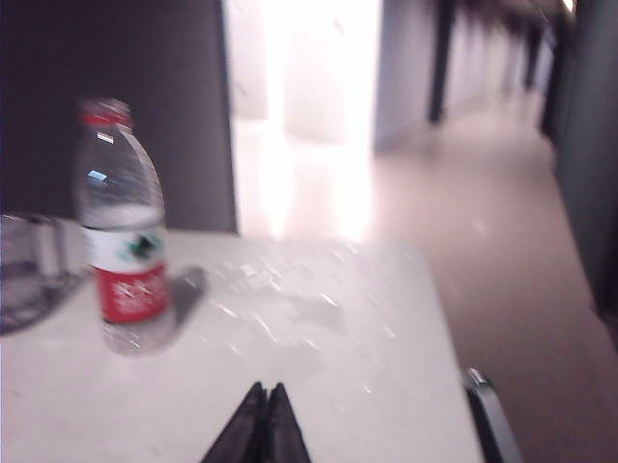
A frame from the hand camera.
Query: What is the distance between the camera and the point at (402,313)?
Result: 0.502 meters
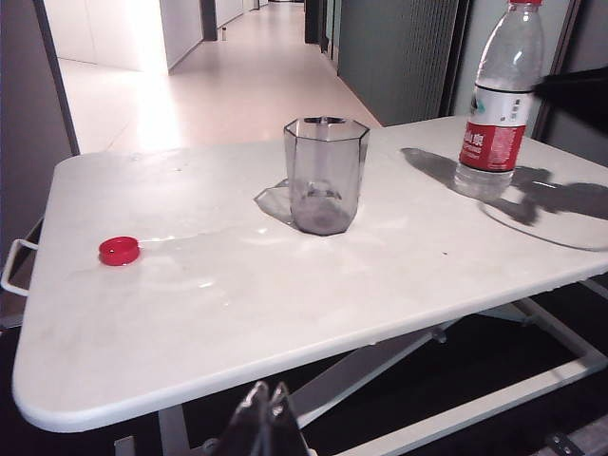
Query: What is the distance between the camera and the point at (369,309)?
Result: 0.345 meters
